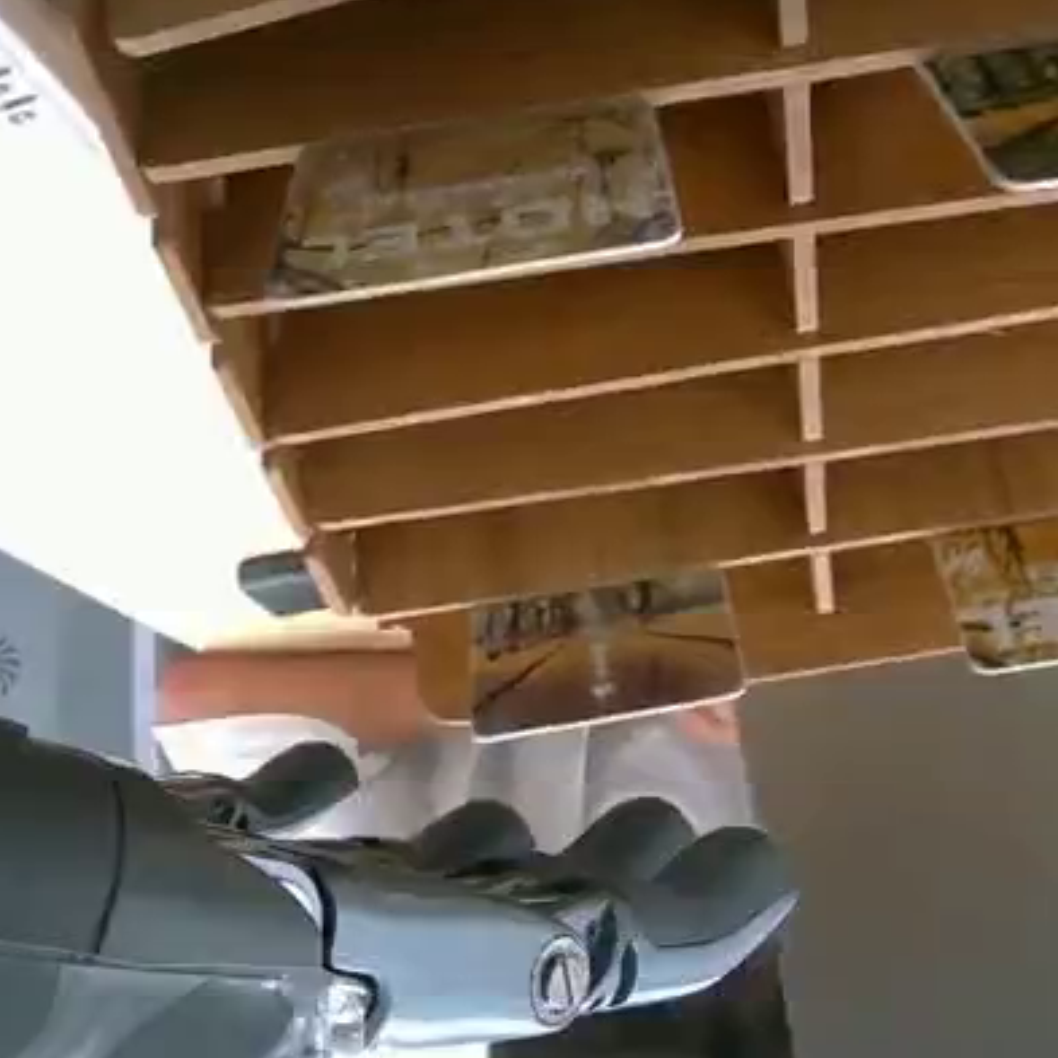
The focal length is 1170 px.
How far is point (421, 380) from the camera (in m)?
0.22
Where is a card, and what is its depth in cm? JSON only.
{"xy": [617, 650], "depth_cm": 23.6}
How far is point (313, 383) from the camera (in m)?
0.22
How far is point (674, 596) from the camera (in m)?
0.24
